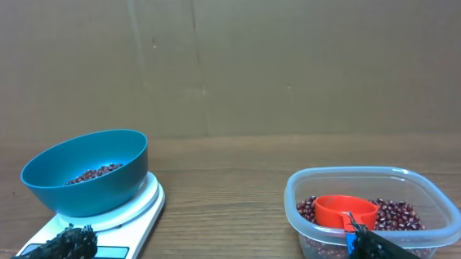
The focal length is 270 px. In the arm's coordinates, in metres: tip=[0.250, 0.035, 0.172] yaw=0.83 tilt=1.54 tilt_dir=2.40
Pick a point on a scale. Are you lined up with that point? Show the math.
Scale: pixel (123, 225)
Going straight down, the gripper lands: below the picture
Gap right in the picture ≈ -0.151 m
Gap up in the picture ≈ 0.195 m
Picture right, in the arm's axes = (cos(yaw), sin(yaw)) = (cos(0.83), sin(0.83)) = (0.675, 0.738)
Picture up, in the arm's axes = (-sin(yaw), cos(yaw)) = (-0.738, 0.675)
Move = gap right * picture right + gap up * picture up = -0.151 * (0.675, 0.738) + 0.195 * (-0.738, 0.675) = (-0.246, 0.020) m
New position = tip + move = (0.250, 0.035) + (-0.246, 0.020) = (0.004, 0.055) m
Distance to move = sqrt((-0.246)^2 + 0.020^2) = 0.247 m
Lined up (within 0.02 m)? 0.247 >= 0.02, so no
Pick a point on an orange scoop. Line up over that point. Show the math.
Orange scoop: pixel (345, 205)
Going straight down, the gripper lands: below the picture
Gap right in the picture ≈ 0.127 m
Gap up in the picture ≈ 0.178 m
Picture right, in the arm's axes = (cos(yaw), sin(yaw)) = (cos(0.83), sin(0.83)) = (0.675, 0.738)
Picture up, in the arm's axes = (-sin(yaw), cos(yaw)) = (-0.738, 0.675)
Move = gap right * picture right + gap up * picture up = 0.127 * (0.675, 0.738) + 0.178 * (-0.738, 0.675) = (-0.046, 0.214) m
New position = tip + move = (0.250, 0.035) + (-0.046, 0.214) = (0.204, 0.249) m
Distance to move = sqrt((-0.046)^2 + 0.214^2) = 0.219 m
Lined up before moving (within 0.02 m)? 0.219 >= 0.02, so no
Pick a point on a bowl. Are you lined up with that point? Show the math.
Bowl: pixel (82, 199)
Going straight down, the gripper lands: below the picture
Gap right in the picture ≈ -0.184 m
Gap up in the picture ≈ 0.184 m
Picture right, in the arm's axes = (cos(yaw), sin(yaw)) = (cos(0.83), sin(0.83)) = (0.675, 0.738)
Picture up, in the arm's axes = (-sin(yaw), cos(yaw)) = (-0.738, 0.675)
Move = gap right * picture right + gap up * picture up = -0.184 * (0.675, 0.738) + 0.184 * (-0.738, 0.675) = (-0.260, -0.012) m
New position = tip + move = (0.250, 0.035) + (-0.260, -0.012) = (-0.010, 0.023) m
Distance to move = sqrt((-0.260)^2 + (-0.012)^2) = 0.260 m
Lined up (within 0.02 m)? 0.260 >= 0.02, so no
